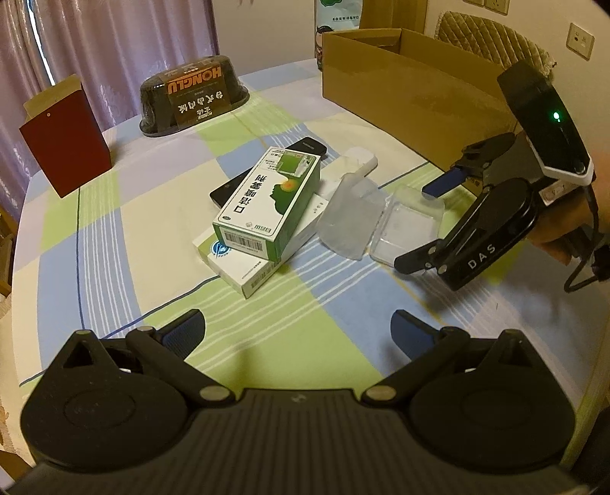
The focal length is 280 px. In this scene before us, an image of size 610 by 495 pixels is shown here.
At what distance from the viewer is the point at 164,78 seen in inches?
14.54

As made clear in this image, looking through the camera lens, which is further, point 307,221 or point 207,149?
point 207,149

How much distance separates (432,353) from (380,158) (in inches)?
12.64

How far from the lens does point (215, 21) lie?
989 mm

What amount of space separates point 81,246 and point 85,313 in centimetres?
10.1

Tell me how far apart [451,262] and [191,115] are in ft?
1.429

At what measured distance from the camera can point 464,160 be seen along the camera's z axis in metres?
0.235

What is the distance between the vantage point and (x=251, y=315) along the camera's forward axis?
22.9 cm

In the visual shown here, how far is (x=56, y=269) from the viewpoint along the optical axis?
0.840 feet

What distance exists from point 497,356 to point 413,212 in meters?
0.244

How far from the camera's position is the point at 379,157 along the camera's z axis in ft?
1.165

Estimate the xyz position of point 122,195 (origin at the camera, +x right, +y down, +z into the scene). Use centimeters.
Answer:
(-23.8, -6.5, 32.9)

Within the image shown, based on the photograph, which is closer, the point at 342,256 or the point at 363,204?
the point at 342,256

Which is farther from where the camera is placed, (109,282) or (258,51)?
(258,51)

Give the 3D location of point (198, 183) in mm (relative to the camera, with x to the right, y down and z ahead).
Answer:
(-125, -74, 333)

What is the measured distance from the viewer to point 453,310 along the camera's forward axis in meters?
0.219

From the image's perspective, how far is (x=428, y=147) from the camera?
337 millimetres

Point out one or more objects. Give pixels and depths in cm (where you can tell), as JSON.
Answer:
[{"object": "cardboard box", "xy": [411, 88], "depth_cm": 30.2}, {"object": "checked worktop", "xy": [114, 244], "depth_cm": 27.8}, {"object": "green carton", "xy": [266, 202], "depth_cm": 23.2}, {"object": "white box", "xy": [258, 262], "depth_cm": 23.2}, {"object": "open clear plastic case", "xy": [380, 224]}]
